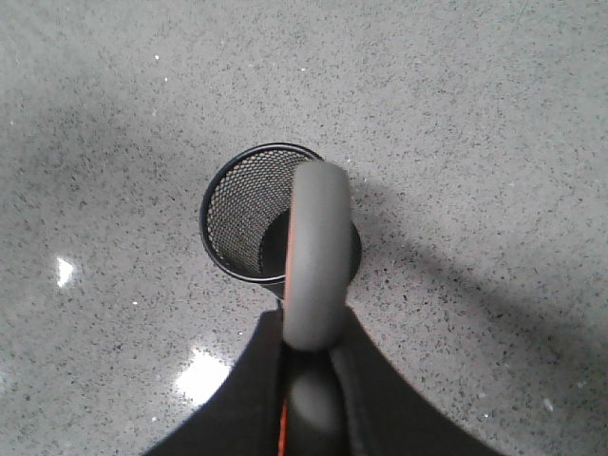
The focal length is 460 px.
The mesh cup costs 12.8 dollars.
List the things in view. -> A black mesh cup, a grey and orange object with dark parts below it, and a speckled grey surface.
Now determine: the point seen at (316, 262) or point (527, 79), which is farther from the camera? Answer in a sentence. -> Point (527, 79) is the more distant one.
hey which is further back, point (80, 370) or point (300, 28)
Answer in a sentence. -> That's point (300, 28).
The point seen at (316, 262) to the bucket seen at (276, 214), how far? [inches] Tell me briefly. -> roughly 11.4 inches
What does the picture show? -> A round black mesh cup stands on a speckled grey surface, partly hidden by a grey and orange object in front of the camera.
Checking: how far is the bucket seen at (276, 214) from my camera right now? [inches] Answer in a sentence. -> The depth is 14.6 inches.
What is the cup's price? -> 12.8 dollars
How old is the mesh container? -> The photo can't tell.
